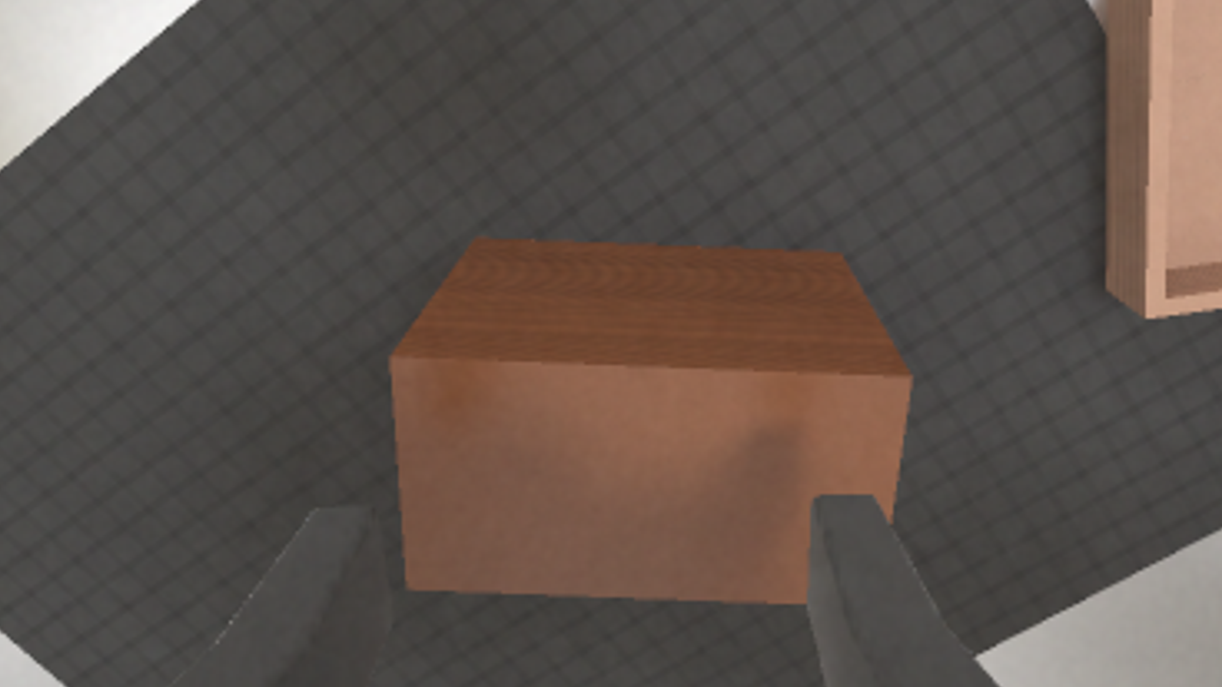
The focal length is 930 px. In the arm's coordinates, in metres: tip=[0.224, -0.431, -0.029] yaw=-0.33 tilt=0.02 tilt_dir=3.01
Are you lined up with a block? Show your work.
Block: at (639, 419)
Going straight down, the gripper lands at: (611, 455)
Offset right in the image ~ 0.005 m
Offset up in the image ~ 0.007 m
Image right, in the arm's axes = (cos(yaw), sin(yaw)) = (cos(-0.33), sin(-0.33)) = (0.946, -0.324)
Image up, in the arm's axes = (-sin(yaw), cos(yaw)) = (0.324, 0.946)
Move = offset right * image right + offset up * image up = 0.005 * (0.946, -0.324) + 0.007 * (0.324, 0.946) = (0.007, 0.005) m
Target = tip + move = (0.224, -0.431) + (0.007, 0.005) = (0.231, -0.426) m
Length of the move = sqrt(0.007**2 + 0.005**2) = 0.009 m
Lined up (within 0.02 m)? 0.009 < 0.02, so yes
